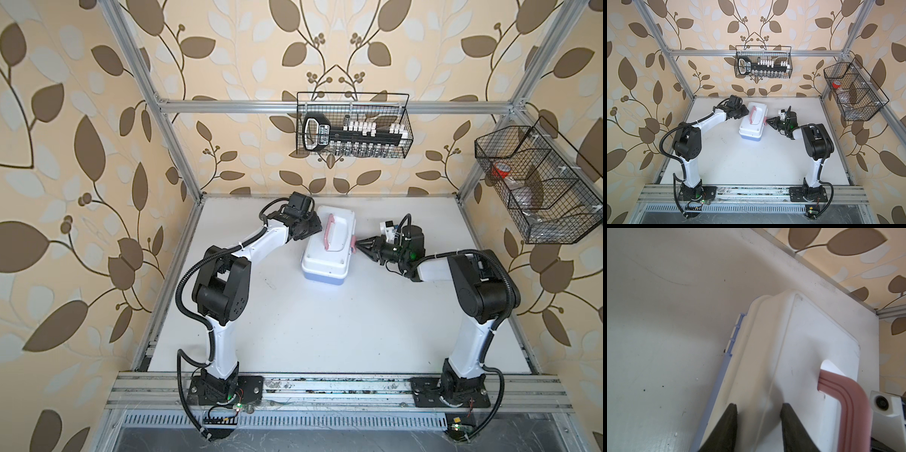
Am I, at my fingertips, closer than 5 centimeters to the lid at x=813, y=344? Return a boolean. false
